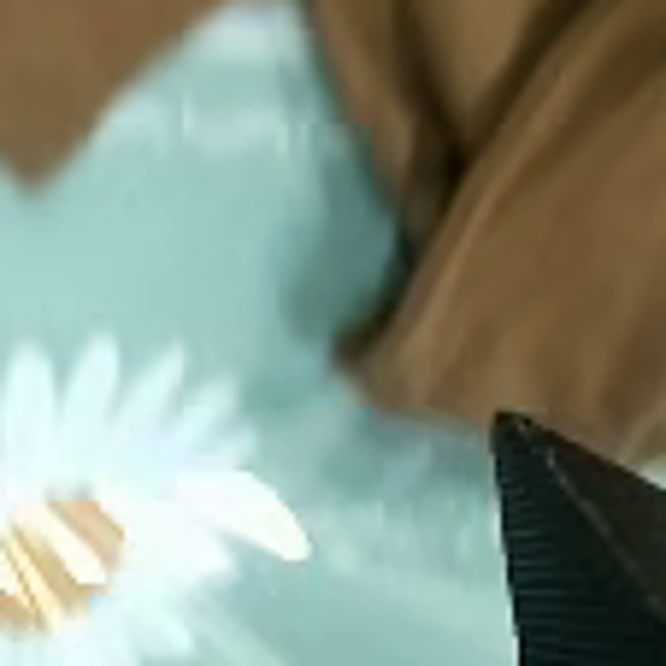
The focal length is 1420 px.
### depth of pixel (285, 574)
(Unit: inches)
around 15.3 in

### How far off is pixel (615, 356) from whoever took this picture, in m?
around 0.395 m

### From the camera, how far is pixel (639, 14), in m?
around 0.353 m

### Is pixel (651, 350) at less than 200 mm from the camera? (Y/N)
N

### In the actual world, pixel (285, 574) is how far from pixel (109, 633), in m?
around 0.057 m

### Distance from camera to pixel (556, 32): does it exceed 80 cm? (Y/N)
N

